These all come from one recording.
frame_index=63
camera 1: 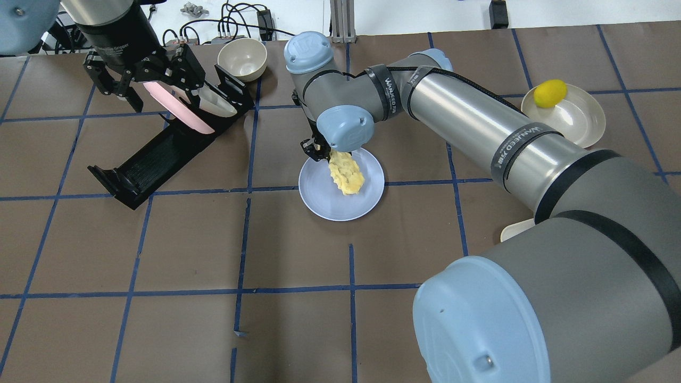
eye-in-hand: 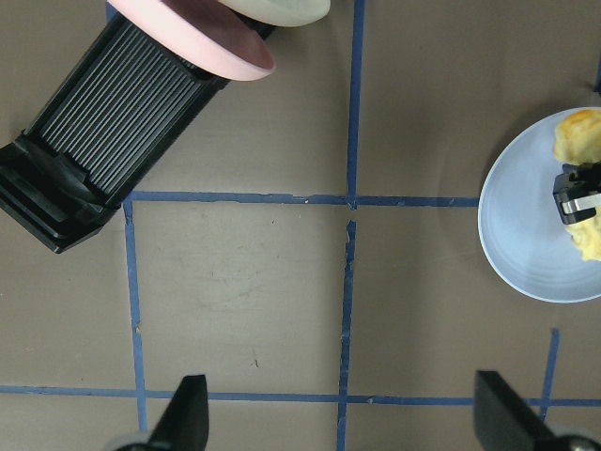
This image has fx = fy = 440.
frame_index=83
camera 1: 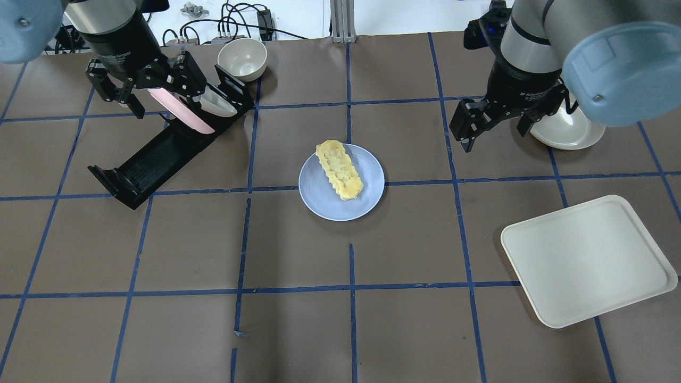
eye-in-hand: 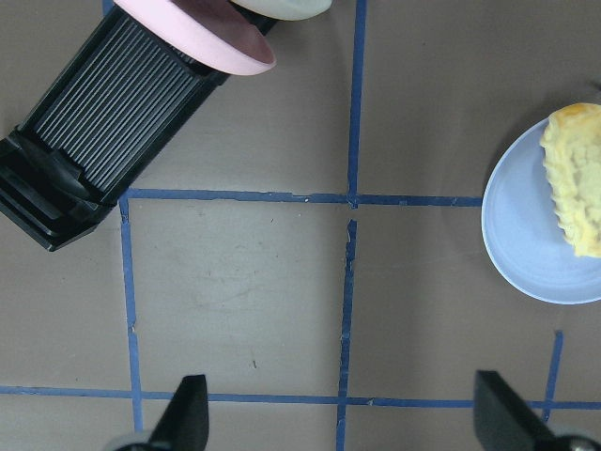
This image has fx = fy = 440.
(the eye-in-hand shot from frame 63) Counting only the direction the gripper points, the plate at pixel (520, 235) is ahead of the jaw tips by 31 cm.
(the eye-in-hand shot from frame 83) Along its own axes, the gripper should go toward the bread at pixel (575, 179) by 23 cm right and 7 cm up.
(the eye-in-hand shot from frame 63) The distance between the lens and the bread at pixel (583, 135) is 39 cm.
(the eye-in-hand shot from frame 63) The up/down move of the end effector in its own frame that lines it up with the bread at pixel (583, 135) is 11 cm up.
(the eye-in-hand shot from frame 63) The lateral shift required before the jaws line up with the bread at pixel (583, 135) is 24 cm right.
